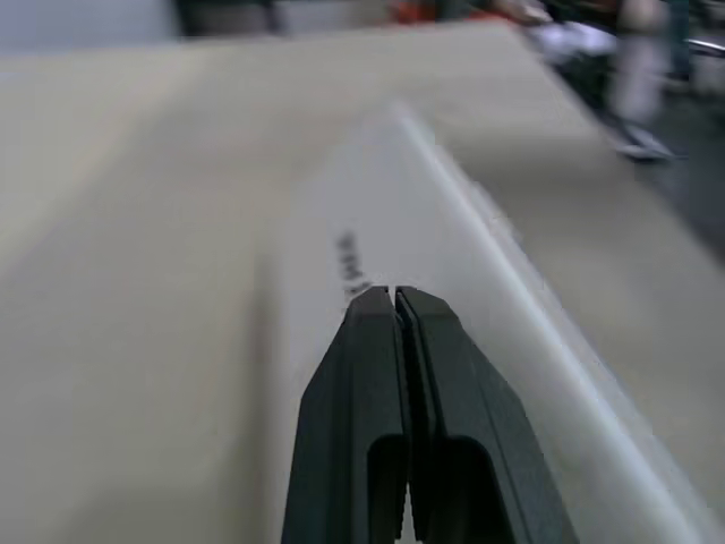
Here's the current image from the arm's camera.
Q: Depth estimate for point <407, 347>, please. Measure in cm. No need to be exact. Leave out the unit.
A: 8
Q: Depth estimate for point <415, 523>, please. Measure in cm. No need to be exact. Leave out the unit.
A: 7
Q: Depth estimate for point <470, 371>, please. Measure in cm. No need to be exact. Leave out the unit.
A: 7
